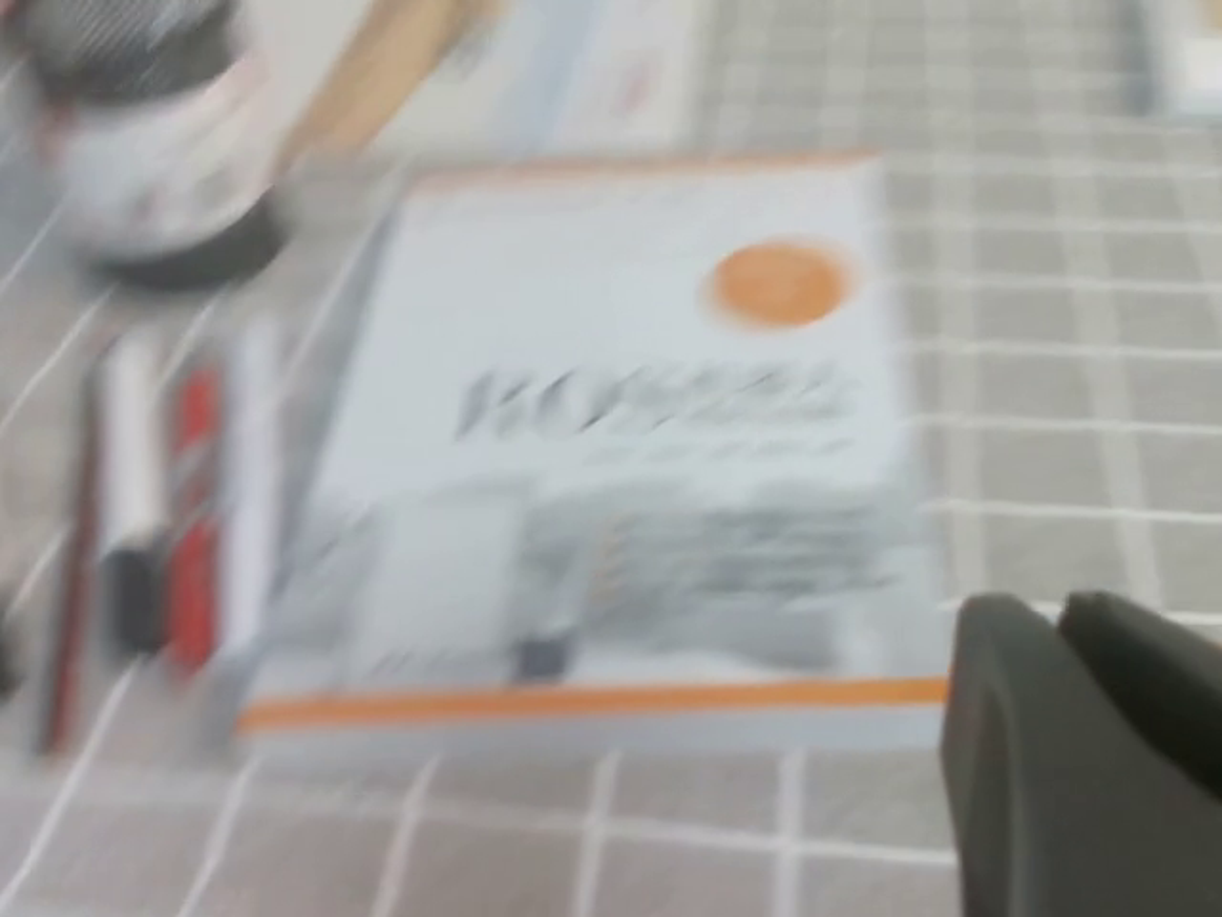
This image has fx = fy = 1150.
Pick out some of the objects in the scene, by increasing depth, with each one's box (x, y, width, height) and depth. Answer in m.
1. white paper booklet: [239, 157, 710, 600]; 0.361 m
2. white pen: [97, 329, 73, 324]; 0.363 m
3. dark red pencil: [34, 373, 67, 382]; 0.369 m
4. red pen: [168, 359, 53, 315]; 0.408 m
5. black and white jar: [10, 0, 273, 290]; 0.447 m
6. white paper booklet: [1142, 0, 80, 118]; 0.512 m
7. white paper booklet: [246, 0, 466, 159]; 0.570 m

